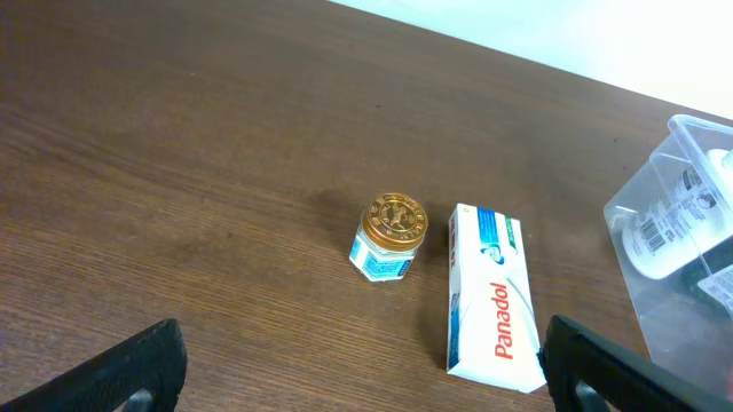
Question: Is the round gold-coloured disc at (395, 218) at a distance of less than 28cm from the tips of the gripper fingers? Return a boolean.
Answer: True

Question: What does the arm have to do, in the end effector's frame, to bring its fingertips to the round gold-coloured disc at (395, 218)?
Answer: 1.7cm right, 3.3cm down and 12.7cm forward

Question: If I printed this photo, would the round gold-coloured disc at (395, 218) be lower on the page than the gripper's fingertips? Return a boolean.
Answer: False

